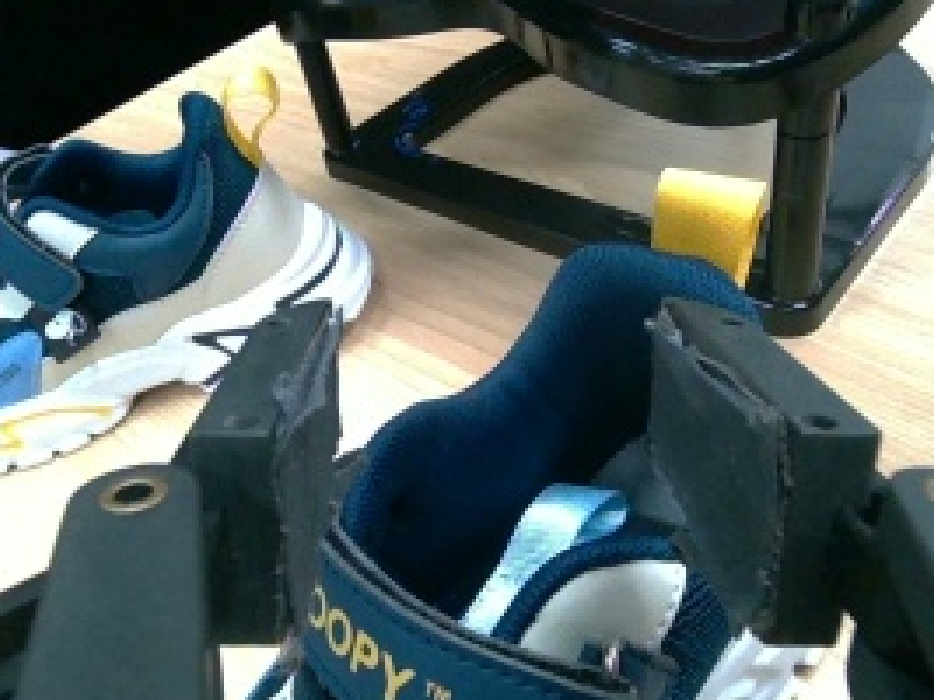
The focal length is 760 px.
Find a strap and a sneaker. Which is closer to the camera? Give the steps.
Strap: at (708, 204), depth ≈ 14.9 cm
Sneaker: at (148, 250), depth ≈ 26.5 cm
Compare the depths: 14.9 < 26.5
Closer: strap
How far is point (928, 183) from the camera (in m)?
0.31
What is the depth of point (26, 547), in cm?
27.1
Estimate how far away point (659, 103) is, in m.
0.22
